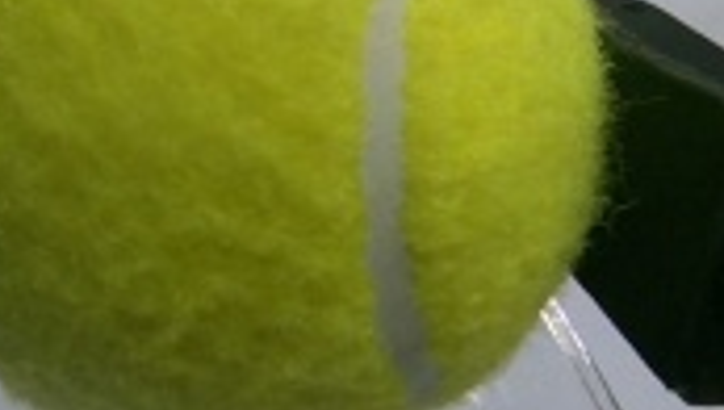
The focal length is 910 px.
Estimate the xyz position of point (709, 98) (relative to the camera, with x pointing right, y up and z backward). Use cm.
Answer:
(3.0, 1.0, -9.0)

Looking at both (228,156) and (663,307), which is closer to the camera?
(228,156)

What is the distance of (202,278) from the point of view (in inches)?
2.74

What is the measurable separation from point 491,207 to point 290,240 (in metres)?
0.016

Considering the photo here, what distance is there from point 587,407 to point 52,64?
221 millimetres

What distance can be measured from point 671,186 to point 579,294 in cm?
18.9

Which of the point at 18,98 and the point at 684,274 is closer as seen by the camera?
the point at 18,98

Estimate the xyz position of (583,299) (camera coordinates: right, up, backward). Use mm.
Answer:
(60, -26, -280)

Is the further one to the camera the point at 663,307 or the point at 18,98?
the point at 663,307

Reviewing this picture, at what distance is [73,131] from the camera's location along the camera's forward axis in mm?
67

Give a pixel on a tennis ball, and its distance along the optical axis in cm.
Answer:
[240, 106], 6.6 cm

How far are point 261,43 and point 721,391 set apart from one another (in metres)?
0.058

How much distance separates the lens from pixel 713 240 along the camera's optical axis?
0.297 feet

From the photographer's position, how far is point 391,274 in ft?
0.238

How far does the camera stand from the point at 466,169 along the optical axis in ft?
0.236

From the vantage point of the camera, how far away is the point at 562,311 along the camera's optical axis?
0.276 metres

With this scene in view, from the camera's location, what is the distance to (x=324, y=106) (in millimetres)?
67

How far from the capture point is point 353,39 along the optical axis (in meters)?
0.067
